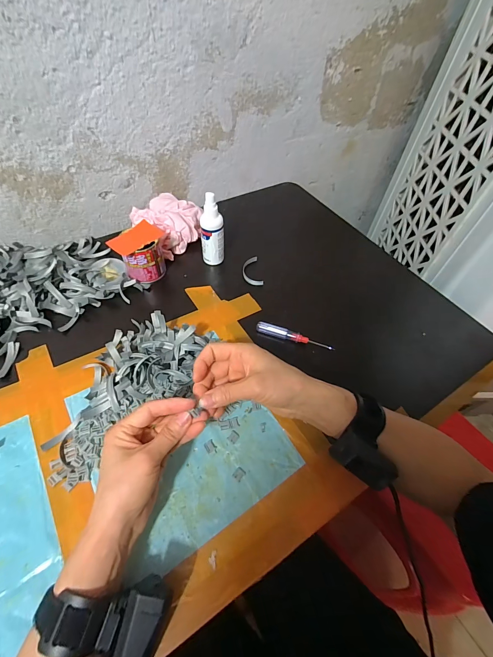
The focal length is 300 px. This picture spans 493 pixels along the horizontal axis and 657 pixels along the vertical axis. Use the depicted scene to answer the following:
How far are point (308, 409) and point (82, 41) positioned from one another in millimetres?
552

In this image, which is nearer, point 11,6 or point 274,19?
point 11,6

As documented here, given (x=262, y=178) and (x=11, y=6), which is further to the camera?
(x=262, y=178)

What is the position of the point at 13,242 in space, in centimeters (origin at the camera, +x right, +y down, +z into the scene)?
(-40.3, -14.8, 51.0)

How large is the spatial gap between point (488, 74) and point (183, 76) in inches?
21.58

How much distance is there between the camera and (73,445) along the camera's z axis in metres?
0.35

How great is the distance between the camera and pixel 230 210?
668 mm

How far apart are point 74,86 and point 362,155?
2.389 feet

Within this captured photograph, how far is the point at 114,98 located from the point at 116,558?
0.59m

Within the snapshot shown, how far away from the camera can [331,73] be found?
612 mm

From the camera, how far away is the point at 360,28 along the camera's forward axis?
22.63 inches

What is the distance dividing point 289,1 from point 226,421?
66.6 centimetres

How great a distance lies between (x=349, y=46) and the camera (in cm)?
59.0

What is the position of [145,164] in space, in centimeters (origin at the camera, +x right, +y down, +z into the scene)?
(-18.5, -29.9, 53.7)

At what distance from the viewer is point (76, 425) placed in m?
0.36

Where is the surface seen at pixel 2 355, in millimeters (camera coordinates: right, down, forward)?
(-347, 39, 421)

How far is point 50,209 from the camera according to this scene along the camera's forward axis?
0.51 metres

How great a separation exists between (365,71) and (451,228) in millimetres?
392

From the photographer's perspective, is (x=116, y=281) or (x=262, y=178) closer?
(x=116, y=281)

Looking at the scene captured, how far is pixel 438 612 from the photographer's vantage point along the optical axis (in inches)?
21.30

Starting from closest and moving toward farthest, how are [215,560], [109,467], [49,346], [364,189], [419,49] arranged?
1. [109,467]
2. [215,560]
3. [49,346]
4. [419,49]
5. [364,189]

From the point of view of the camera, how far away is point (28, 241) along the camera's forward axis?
1.713 feet

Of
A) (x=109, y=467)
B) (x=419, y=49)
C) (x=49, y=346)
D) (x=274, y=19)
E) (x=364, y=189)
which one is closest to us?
(x=109, y=467)
